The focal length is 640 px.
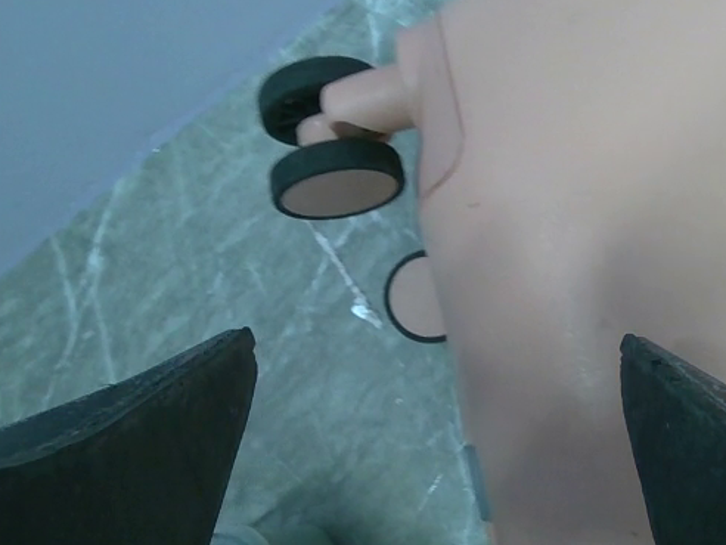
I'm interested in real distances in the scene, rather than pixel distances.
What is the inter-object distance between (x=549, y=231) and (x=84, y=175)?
16.41 inches

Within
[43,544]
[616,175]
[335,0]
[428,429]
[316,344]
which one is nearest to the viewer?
[43,544]

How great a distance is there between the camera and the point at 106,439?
0.310 feet

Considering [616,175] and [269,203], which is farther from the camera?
[269,203]

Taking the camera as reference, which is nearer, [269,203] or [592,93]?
[592,93]

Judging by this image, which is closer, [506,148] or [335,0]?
[506,148]

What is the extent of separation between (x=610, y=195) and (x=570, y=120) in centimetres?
2.7

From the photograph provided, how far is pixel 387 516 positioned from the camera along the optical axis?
39.8 centimetres

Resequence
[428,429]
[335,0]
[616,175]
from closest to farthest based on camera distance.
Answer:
[616,175]
[428,429]
[335,0]

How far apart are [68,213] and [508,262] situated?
1.402 feet

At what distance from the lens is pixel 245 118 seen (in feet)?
1.621

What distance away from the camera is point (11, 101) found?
42.8cm

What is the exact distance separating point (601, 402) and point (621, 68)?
100 millimetres

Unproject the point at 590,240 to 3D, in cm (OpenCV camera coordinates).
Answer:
(6.6, -0.9, 17.7)

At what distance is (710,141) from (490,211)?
0.067 m

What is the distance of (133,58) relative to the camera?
44.7 centimetres

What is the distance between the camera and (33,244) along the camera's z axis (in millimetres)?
526

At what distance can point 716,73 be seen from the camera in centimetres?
17.2

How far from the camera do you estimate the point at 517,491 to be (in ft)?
0.605

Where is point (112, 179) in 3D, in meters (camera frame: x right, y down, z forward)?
(-0.187, -0.071, 0.516)

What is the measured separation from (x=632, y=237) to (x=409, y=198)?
27.2cm

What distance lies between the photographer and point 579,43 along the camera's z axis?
0.626ft

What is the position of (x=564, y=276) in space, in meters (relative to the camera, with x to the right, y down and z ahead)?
(0.059, 0.001, 0.179)
